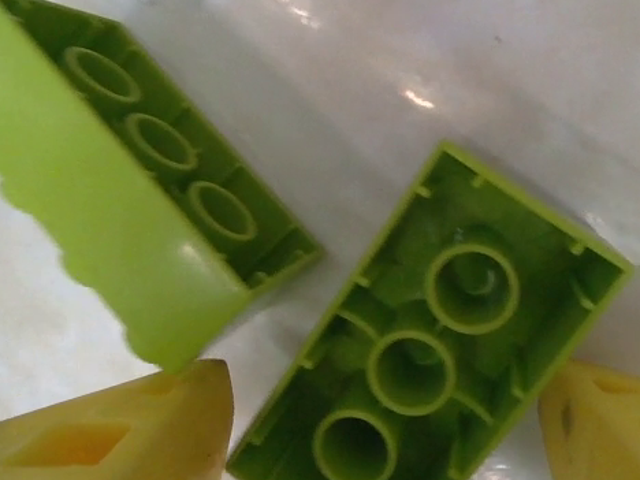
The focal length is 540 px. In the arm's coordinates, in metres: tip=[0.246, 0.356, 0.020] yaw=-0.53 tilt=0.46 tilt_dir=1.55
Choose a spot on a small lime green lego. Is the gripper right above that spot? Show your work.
Small lime green lego: at (472, 297)
Going straight down, the gripper lands at: (386, 386)
Offset right in the picture ≈ 0.015 m
Offset up in the picture ≈ 0.018 m
Picture right, in the arm's axes = (cos(yaw), sin(yaw)) = (cos(-0.53), sin(-0.53)) = (0.863, -0.506)
Picture up, in the arm's axes = (-sin(yaw), cos(yaw)) = (0.506, 0.863)
Move = offset right * picture right + offset up * picture up = 0.015 * (0.863, -0.506) + 0.018 * (0.506, 0.863) = (0.022, 0.008) m
Goal = tip + move = (0.246, 0.356) + (0.022, 0.008) = (0.268, 0.364) m
Length of the move = sqrt(0.022^2 + 0.008^2) = 0.023 m
Lined up (within 0.02 m)? 0.023 >= 0.02, so no
